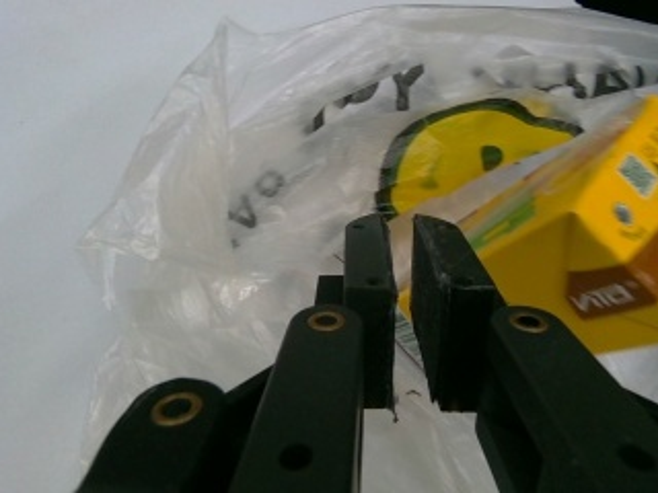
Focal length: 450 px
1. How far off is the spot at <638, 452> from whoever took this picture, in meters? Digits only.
0.05
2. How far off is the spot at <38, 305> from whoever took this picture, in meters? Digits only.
0.15
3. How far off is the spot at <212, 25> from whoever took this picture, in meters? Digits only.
0.22
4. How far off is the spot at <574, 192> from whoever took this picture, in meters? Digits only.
0.10
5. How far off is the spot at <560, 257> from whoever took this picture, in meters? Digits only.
0.10
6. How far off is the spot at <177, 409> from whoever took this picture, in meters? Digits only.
0.06
